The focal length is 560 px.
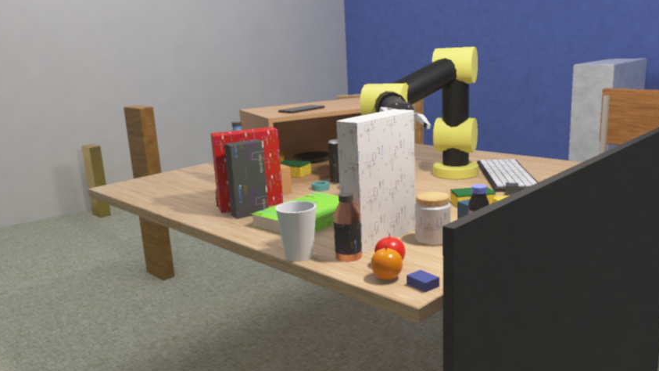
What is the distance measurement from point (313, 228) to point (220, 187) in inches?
17.20

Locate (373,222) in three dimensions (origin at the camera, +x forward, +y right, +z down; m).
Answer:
(1.179, 0.093, 0.078)

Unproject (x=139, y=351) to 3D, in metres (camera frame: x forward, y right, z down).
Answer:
(2.139, -0.728, 0.633)

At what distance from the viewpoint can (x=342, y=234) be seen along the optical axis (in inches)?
43.90

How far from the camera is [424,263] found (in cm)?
110.2

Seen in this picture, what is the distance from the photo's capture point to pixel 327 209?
4.514 ft

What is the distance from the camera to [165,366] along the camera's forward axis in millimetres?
2024

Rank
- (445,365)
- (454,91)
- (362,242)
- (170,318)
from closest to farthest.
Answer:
1. (445,365)
2. (362,242)
3. (454,91)
4. (170,318)

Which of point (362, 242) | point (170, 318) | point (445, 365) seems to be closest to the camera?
point (445, 365)

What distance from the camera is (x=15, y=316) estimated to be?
2478mm

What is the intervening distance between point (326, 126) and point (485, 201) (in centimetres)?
105.5

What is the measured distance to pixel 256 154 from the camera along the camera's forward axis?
1.44 m

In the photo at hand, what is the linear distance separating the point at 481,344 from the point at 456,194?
0.56 meters

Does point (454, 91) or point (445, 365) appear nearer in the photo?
point (445, 365)

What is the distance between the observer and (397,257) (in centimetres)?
102.0

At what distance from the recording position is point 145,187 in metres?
1.84

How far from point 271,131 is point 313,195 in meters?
0.20

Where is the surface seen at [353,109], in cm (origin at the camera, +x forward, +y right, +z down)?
(181.2, 7.9, -24.8)

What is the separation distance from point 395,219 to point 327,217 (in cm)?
18.4

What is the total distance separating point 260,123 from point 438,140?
0.56 meters

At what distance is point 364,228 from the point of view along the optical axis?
3.810 feet

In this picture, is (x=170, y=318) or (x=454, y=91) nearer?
(x=454, y=91)
